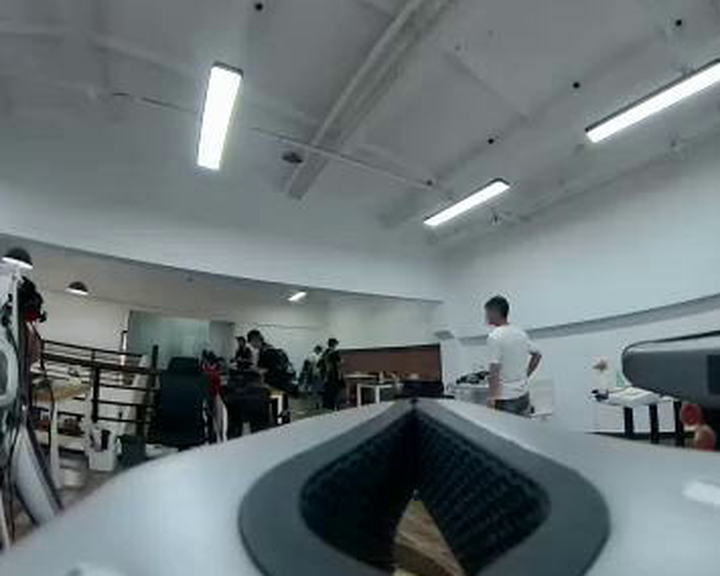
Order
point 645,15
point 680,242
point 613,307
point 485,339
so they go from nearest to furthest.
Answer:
1. point 645,15
2. point 680,242
3. point 613,307
4. point 485,339

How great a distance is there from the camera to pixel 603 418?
3013mm

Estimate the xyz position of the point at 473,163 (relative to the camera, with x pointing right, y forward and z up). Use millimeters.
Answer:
(1366, 3356, 1532)

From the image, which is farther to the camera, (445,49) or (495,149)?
(495,149)

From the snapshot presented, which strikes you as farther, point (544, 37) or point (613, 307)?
point (613, 307)

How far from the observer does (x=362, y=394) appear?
20.832 ft

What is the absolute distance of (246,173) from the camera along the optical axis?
3954 mm

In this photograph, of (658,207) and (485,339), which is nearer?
(658,207)

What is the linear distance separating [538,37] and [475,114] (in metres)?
1.041

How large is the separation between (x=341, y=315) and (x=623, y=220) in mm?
5699

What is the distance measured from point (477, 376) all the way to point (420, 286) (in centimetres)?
176.8

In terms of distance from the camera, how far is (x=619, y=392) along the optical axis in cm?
186.0

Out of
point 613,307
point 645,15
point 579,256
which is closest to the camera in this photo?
point 645,15

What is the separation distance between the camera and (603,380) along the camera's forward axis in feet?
6.937

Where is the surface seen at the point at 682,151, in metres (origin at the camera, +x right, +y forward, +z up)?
(3.728, 2.139, 1.542)

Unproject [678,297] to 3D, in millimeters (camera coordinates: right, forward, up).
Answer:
(3493, 2311, -213)

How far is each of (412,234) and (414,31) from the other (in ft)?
11.917

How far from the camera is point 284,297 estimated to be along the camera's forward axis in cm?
663.2

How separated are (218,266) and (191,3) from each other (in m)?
2.744

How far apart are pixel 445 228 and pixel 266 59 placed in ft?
12.431

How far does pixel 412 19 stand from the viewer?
5.853 feet

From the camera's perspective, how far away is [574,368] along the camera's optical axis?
3.427 metres

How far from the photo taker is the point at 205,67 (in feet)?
7.741
